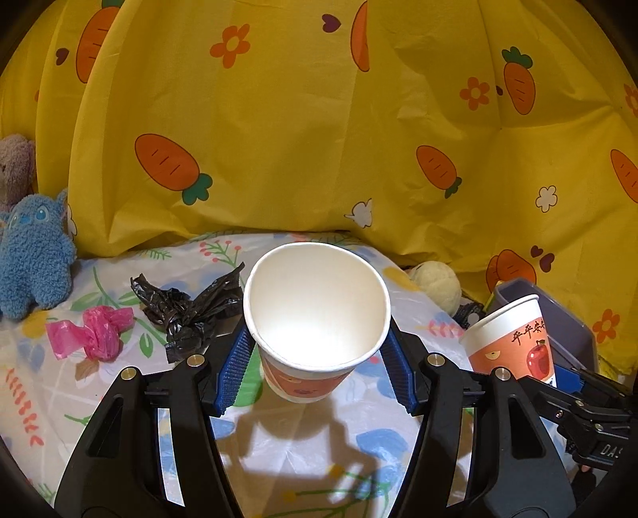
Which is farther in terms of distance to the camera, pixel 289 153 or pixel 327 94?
pixel 289 153

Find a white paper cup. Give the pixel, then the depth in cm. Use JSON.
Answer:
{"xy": [315, 303], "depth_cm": 12.4}

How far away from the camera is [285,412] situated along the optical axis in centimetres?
18.3

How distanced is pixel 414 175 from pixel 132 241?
57.3cm

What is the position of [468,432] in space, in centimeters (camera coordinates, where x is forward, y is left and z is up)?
(16.1, -15.8, -18.5)

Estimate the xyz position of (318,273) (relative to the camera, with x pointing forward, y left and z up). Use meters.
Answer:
(0.131, -0.001, -0.011)

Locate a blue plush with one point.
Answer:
(32, 263)

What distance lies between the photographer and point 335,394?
0.207 meters

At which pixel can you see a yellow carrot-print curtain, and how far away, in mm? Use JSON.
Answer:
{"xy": [319, 140], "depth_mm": 320}

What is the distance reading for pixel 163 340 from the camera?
0.730 feet

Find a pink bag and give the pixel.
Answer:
[92, 331]

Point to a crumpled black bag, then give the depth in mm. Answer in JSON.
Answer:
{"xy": [188, 311], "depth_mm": 226}

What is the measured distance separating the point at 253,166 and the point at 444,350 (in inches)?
15.19

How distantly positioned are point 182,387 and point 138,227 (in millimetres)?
365

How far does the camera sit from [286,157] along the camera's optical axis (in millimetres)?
340

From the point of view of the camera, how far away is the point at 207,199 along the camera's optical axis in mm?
394

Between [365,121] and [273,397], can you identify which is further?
[365,121]

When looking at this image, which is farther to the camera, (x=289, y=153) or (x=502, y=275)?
(x=502, y=275)

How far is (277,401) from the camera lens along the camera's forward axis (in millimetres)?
192

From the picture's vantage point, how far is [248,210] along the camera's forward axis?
1.326 feet

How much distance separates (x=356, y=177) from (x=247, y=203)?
187mm

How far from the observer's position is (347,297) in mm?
122
